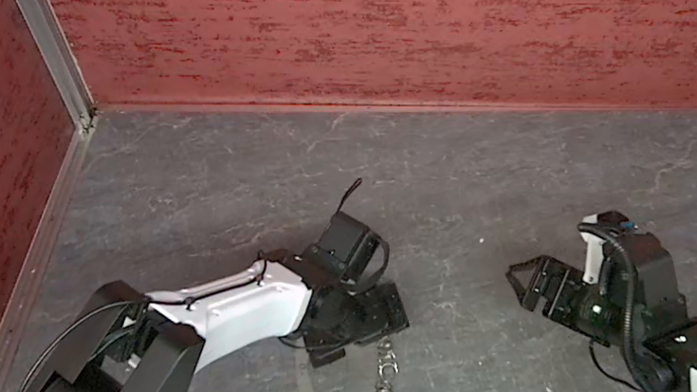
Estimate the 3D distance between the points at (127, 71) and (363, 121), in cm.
42.6
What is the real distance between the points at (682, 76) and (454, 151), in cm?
42.6
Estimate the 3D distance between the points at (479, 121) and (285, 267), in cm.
64.1
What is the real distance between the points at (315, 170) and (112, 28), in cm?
41.4
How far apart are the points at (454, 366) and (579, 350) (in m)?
0.177
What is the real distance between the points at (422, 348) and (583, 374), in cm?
22.0
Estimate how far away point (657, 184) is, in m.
1.142
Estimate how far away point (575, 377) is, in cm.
92.5
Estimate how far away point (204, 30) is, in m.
1.141
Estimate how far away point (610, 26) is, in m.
1.129
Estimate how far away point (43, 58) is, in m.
1.149
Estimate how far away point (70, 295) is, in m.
0.997
